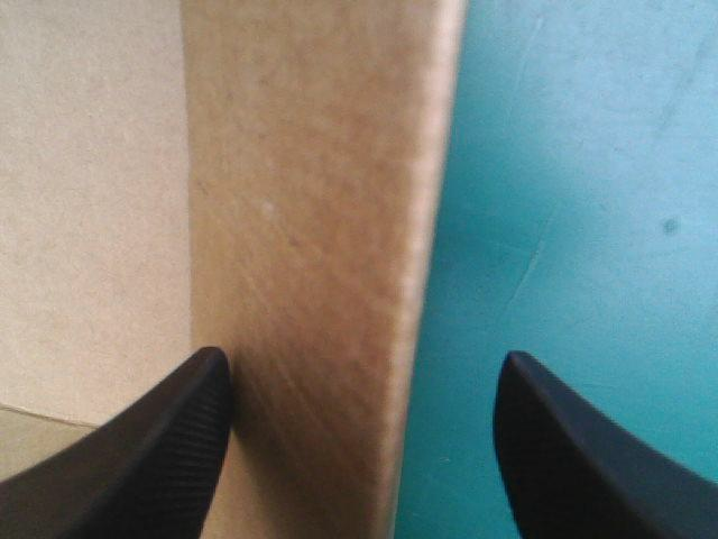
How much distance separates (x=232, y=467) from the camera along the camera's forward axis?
0.15m

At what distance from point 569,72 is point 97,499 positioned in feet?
0.48

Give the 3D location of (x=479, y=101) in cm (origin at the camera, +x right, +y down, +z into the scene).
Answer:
(3.5, -4.1, 15.9)

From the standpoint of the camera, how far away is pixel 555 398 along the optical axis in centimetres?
9.7

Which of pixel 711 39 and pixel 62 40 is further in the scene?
pixel 62 40

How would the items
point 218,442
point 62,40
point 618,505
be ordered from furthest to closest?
point 62,40 → point 218,442 → point 618,505

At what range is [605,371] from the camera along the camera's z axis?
174 millimetres

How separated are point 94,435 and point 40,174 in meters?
0.14

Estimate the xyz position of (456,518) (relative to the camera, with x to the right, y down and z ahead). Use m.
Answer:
(0.035, 0.099, 0.201)

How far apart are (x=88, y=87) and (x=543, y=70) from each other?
0.14 m

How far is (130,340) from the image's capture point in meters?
0.21

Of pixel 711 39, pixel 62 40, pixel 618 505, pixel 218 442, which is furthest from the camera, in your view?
pixel 62 40

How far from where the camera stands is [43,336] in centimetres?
21.3

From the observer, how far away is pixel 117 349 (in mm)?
208

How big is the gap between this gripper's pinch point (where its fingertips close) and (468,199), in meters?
0.07

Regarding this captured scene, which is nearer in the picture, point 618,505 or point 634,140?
point 618,505

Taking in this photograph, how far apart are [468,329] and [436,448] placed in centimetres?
4.7

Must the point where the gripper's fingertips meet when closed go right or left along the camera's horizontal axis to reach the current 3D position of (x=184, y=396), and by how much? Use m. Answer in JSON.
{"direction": "left", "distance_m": 0.031}

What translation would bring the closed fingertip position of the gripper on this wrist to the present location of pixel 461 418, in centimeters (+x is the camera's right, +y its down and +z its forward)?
(3.4, 2.7, 6.7)

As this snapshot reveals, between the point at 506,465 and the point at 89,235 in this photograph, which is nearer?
the point at 506,465

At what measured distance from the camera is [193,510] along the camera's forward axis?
0.327 feet

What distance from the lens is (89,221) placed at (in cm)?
19.5

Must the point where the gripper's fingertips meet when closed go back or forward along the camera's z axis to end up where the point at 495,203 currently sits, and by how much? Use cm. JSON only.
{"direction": "forward", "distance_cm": 4.4}

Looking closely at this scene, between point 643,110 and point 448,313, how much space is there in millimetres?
81

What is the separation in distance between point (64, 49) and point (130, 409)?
0.14 m

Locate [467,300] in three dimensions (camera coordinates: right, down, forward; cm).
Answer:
(3.5, 1.8, 17.7)

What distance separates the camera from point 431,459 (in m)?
0.20
